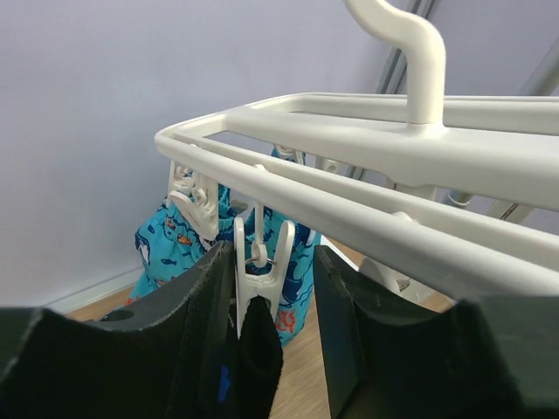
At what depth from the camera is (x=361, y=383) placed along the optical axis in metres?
0.069

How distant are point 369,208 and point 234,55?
13.98 inches

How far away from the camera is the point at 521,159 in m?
0.098

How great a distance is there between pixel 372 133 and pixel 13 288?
502 mm

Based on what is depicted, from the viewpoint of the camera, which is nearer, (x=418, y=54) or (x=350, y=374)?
(x=350, y=374)

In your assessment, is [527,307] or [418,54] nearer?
[527,307]

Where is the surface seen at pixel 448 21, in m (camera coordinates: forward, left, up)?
(0.487, -0.241, 0.273)

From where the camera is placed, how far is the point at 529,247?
0.075 meters

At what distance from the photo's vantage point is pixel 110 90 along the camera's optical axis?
13.56 inches

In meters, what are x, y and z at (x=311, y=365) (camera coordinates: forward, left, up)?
(0.472, -0.043, -0.213)

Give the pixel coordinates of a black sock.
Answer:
(258, 358)

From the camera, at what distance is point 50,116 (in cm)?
32.9

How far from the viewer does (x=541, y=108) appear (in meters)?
0.136

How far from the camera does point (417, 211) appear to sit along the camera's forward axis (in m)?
0.096

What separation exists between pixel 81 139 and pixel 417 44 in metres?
0.356

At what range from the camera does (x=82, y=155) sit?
37.3 cm

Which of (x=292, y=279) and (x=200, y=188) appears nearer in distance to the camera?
(x=200, y=188)

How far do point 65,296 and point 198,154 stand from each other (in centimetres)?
45.0
